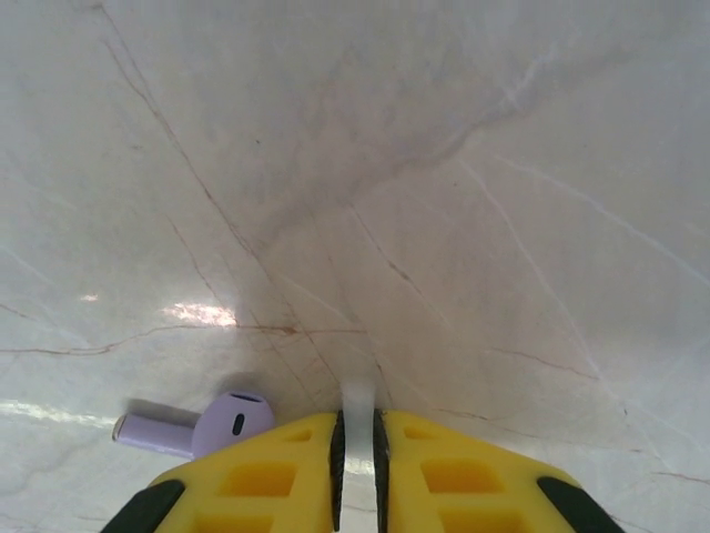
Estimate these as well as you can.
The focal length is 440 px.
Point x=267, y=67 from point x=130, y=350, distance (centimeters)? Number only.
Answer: 5.9
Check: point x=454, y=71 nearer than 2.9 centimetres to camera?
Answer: No.
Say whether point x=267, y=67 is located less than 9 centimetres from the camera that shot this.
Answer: Yes.
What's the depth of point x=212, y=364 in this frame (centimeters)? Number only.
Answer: 8.6
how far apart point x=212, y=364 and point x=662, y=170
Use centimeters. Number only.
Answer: 8.7
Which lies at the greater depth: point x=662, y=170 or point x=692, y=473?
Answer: point x=692, y=473
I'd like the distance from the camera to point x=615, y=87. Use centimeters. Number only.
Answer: 6.5
